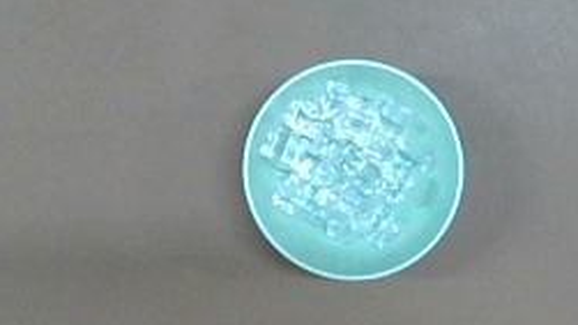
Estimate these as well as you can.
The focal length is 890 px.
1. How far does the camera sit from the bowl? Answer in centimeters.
56.9 cm
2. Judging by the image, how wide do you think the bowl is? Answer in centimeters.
13.8 cm
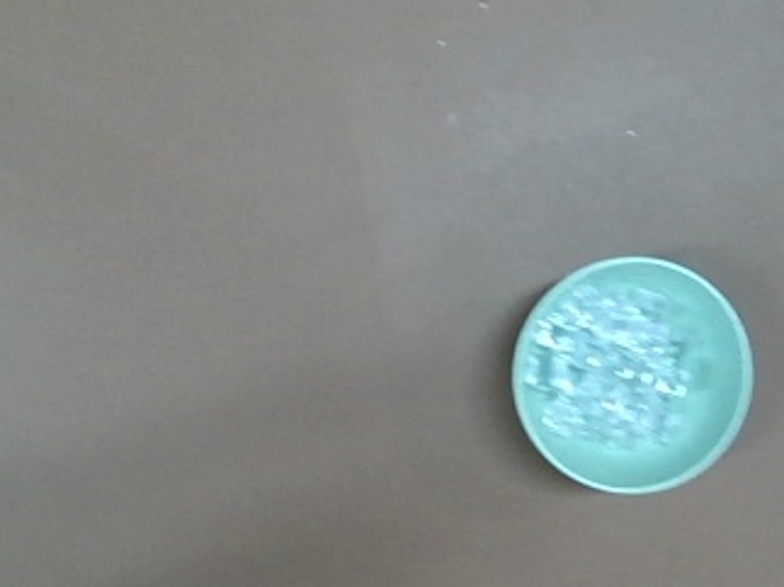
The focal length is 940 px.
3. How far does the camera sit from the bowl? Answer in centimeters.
56.0 cm
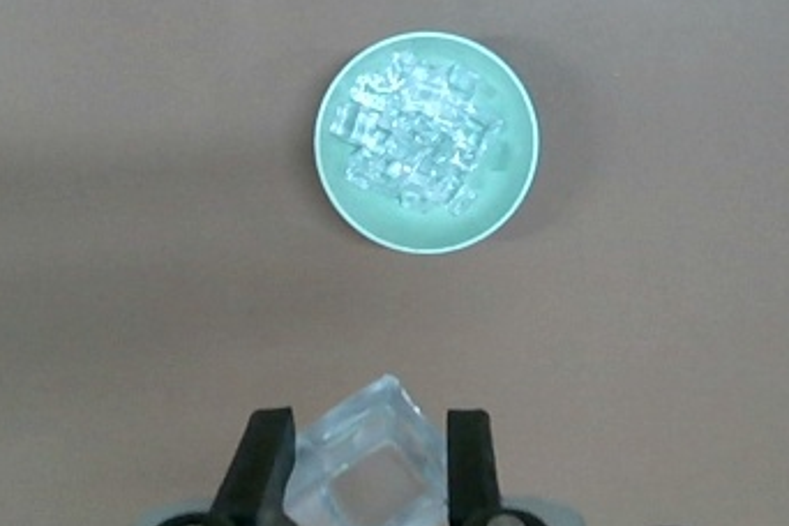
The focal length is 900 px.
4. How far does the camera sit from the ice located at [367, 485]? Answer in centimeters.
16.2 cm
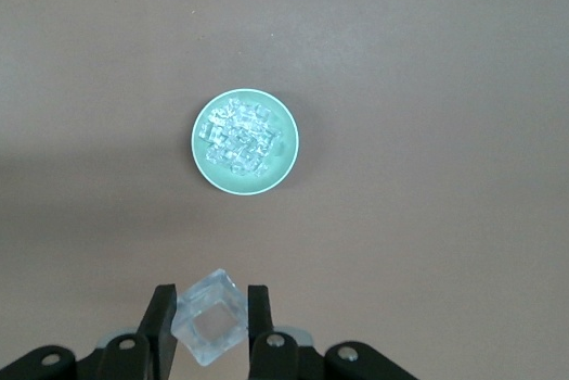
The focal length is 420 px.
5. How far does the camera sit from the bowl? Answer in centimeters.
55.9 cm
